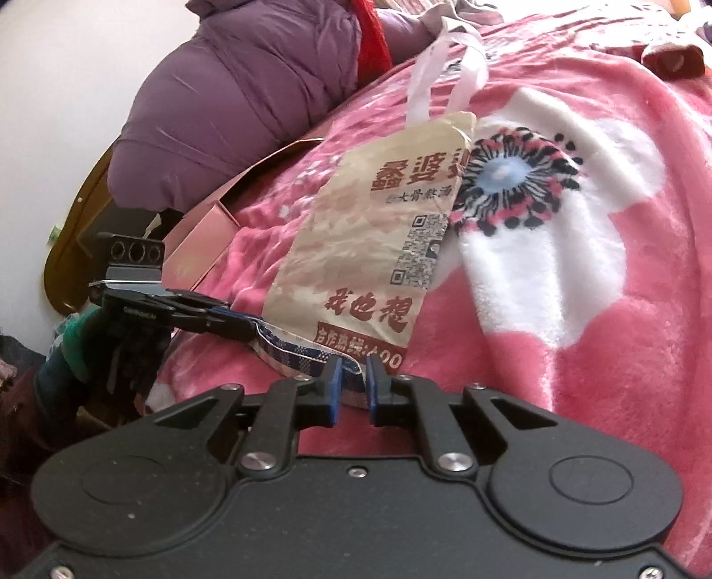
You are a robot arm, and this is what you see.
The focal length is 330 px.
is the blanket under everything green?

no, pink and white

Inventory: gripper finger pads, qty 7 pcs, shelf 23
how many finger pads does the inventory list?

7 pcs

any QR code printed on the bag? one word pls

yes

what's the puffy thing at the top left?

It's a purple padded jacket.

Judging from the image, how far is the green sleeve near (76, 339) from the purple padded jacket near (232, 89)? No need to be exact. Spell it out.

Sixty-three centimetres.

